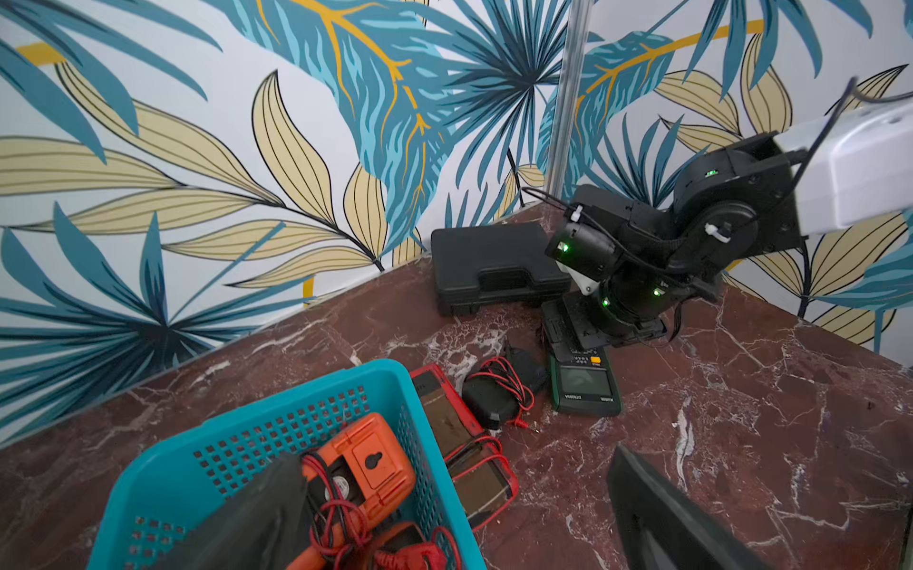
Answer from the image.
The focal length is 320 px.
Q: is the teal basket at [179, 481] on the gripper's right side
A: No.
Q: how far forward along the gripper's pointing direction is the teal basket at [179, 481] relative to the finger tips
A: 130 millimetres.
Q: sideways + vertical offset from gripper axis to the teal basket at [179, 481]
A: 264 millimetres left, 208 millimetres down.
